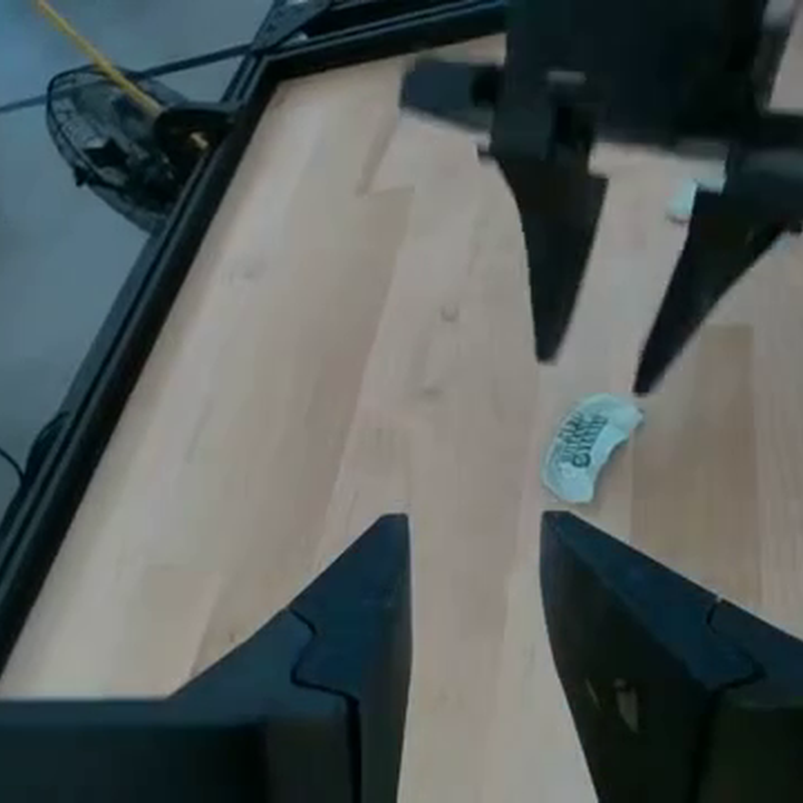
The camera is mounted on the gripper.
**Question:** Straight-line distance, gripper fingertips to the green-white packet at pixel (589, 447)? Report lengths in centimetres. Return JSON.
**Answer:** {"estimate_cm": 22.0}

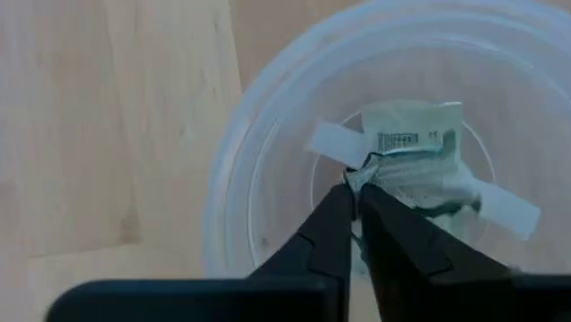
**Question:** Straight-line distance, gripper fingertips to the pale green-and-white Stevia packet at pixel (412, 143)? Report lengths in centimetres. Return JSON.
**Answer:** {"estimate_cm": 2.4}

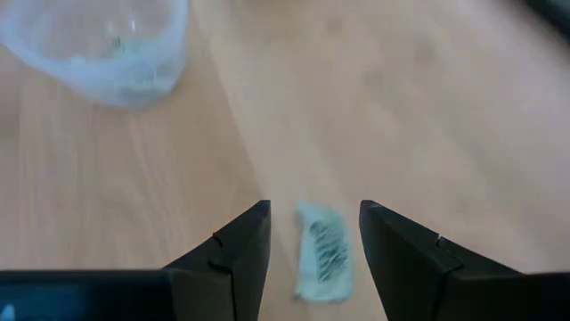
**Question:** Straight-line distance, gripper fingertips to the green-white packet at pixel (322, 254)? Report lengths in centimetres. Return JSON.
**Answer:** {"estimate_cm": 6.4}

